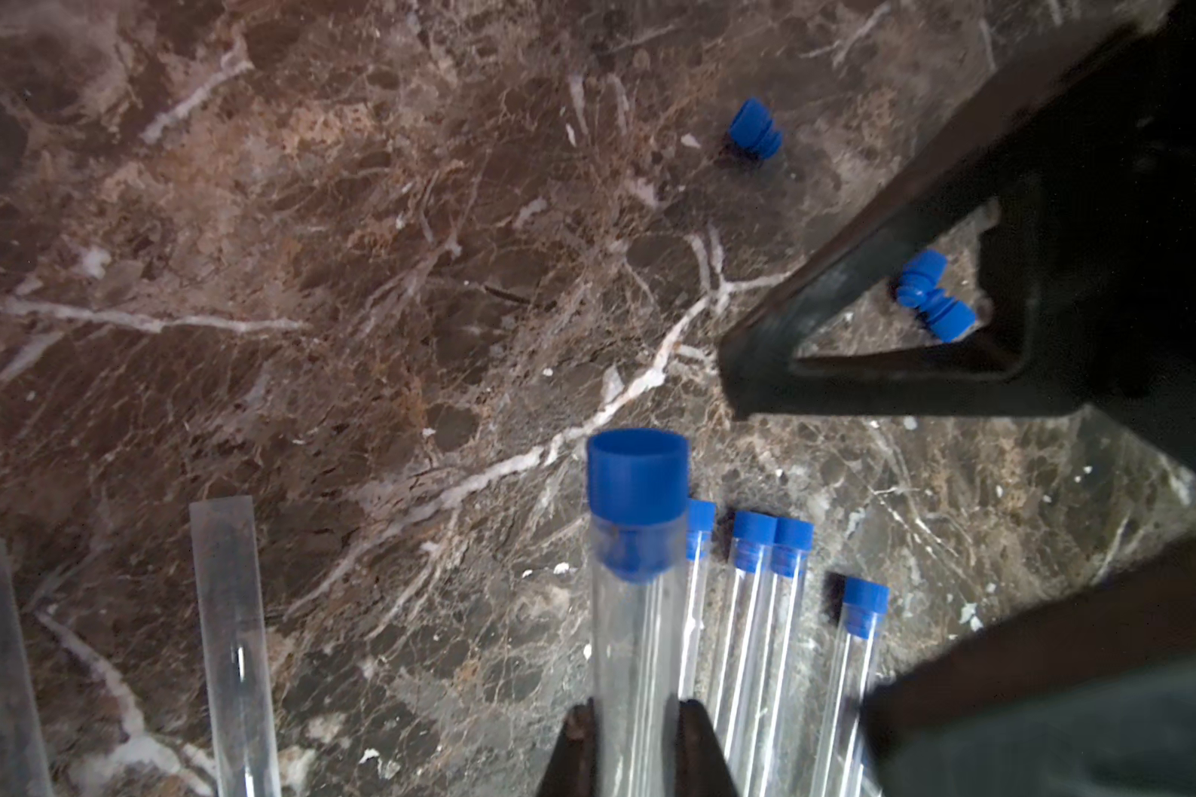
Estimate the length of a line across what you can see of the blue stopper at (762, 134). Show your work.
True size ≈ 2.2 cm
Edge pixels: (736, 114), (779, 147)
Size in the image = √((779 − 736)² + (147 − 114)²) = 54 px
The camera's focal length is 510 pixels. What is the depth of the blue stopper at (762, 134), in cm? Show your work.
Depth = focal length × true size / size in the image = 510 × 2.2 / 54 = 20.8 cm
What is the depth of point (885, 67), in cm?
24.3
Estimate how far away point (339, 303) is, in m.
0.17
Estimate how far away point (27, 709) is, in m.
0.14
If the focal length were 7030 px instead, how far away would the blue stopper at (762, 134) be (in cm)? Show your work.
Depth = focal length × true size / size in the image = 7030 × 2.2 / 54 = 286.4 cm
